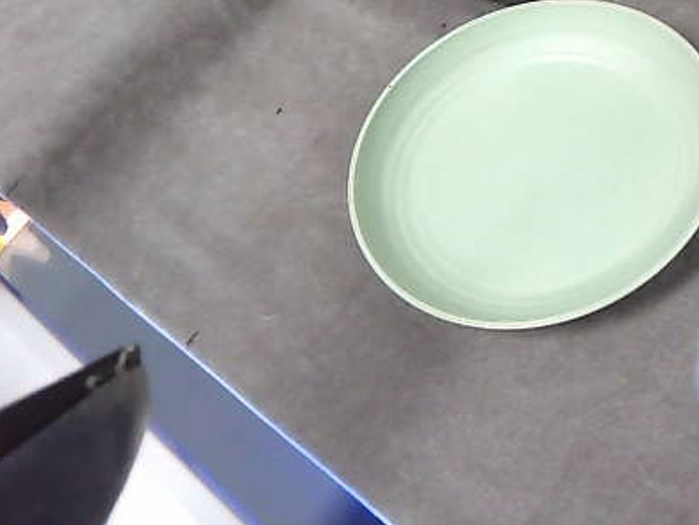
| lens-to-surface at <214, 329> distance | 47.8cm |
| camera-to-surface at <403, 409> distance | 40.4cm |
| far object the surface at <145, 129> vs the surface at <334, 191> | The surface at <145, 129> |
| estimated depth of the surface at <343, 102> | 51.2cm |
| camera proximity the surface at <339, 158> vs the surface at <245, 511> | The surface at <245, 511> |
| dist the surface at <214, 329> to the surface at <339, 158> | 12.5cm |
